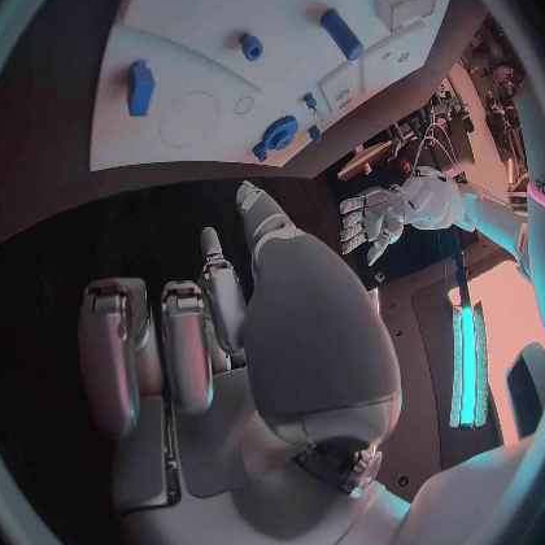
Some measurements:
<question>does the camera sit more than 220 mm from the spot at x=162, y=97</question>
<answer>No.</answer>
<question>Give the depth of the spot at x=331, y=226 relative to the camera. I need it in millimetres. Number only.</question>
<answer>1929</answer>
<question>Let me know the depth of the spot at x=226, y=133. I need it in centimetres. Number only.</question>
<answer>18.7</answer>
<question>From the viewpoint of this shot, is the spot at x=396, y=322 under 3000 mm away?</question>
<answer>Yes.</answer>
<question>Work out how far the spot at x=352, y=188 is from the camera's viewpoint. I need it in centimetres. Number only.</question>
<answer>218.6</answer>
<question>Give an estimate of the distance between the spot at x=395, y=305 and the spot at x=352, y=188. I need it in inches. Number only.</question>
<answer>55.6</answer>
